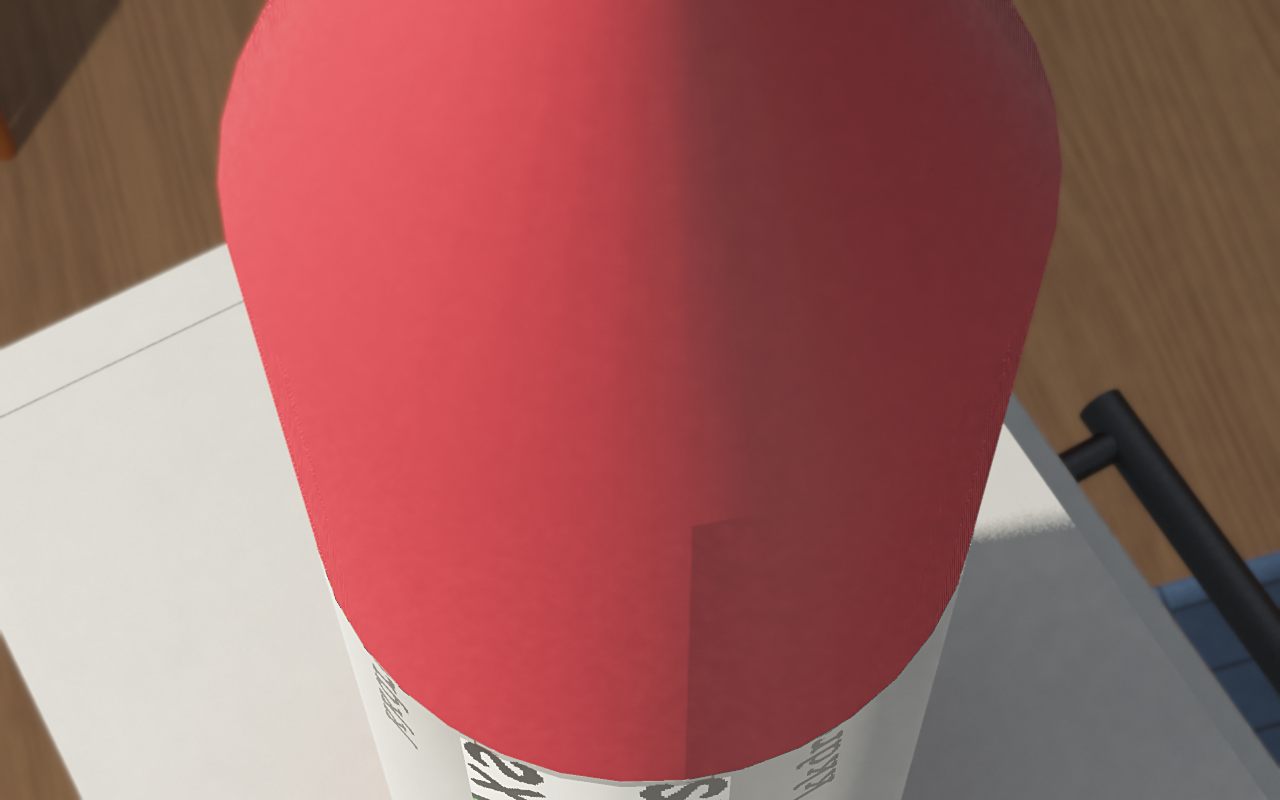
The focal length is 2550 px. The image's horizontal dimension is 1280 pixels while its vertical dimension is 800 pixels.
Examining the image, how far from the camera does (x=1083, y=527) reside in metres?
0.52

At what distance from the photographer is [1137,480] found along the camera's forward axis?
561 mm

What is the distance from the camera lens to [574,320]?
233mm

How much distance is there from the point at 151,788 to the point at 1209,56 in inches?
67.10

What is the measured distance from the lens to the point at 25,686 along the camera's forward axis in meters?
1.81

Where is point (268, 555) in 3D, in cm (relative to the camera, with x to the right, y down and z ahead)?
(-7.3, 3.0, 49.8)

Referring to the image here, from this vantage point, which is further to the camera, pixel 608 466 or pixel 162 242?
pixel 162 242

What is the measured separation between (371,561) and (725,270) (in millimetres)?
72

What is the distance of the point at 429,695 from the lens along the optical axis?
1.028ft

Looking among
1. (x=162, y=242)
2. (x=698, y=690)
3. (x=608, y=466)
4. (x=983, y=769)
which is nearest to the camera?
(x=608, y=466)

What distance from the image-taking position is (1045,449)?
1.722ft

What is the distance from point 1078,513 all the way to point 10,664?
142.2 cm

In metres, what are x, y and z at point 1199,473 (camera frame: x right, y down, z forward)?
(0.414, 0.054, 1.885)

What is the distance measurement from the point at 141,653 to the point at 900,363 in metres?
0.28

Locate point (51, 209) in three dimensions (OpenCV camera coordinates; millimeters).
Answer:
(-461, -149, 1994)

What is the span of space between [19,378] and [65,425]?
0.048 feet

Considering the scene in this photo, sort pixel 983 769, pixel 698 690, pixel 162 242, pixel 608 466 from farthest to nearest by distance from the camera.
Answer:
1. pixel 162 242
2. pixel 983 769
3. pixel 698 690
4. pixel 608 466

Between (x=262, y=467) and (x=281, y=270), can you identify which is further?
(x=262, y=467)

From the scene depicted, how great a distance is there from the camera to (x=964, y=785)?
476 mm

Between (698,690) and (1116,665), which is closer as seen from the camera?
(698,690)

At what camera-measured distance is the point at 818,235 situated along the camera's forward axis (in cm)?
23.2

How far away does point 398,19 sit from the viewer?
0.747 ft

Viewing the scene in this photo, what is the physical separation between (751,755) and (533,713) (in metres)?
0.03
